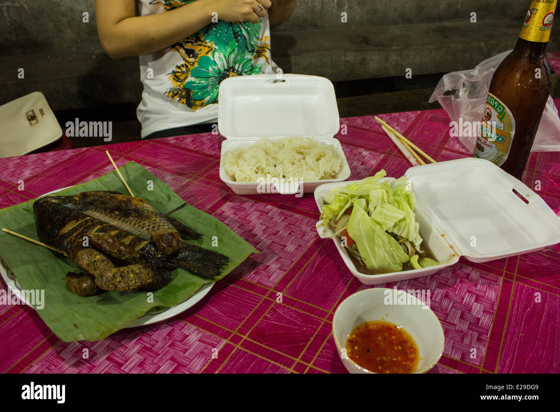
how far away is the shredded papaya salad near (x=377, y=223) from the camera in this shot
Round it. Write numbers in words. Answer: sixty-seven centimetres
I need the depth offset of point (x=122, y=1) relative to point (x=381, y=190), please. Round it. Write numbers in words. Answer: twenty-six centimetres
am i right that the grilled fish near (x=120, y=241) is further from camera than point (x=498, y=145)
(yes/no) Answer: no
Could you figure out which of the steamed white rice near (x=284, y=160) and point (x=470, y=303) is farther away? Answer: the steamed white rice near (x=284, y=160)
i need the depth for the white ceramic bowl near (x=393, y=314)
Round it. Write numbers in words. Answer: sixty centimetres
Roughly how far is the shredded papaya salad near (x=377, y=223) from the grilled fish near (x=120, y=241) in the actual scene? Round it. Write numbers in words. Answer: thirty centimetres
